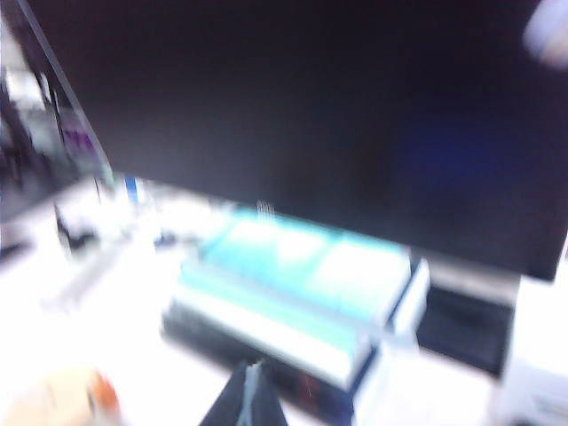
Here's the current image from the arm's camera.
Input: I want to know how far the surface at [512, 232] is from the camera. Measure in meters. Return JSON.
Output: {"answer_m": 0.292}
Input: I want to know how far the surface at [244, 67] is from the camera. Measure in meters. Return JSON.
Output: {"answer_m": 0.329}
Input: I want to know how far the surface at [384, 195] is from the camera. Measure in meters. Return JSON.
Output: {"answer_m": 0.333}
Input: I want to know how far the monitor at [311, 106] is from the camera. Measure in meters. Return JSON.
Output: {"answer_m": 0.317}
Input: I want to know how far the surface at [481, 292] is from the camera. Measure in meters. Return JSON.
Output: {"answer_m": 0.525}
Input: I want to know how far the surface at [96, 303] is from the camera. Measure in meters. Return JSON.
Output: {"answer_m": 0.638}
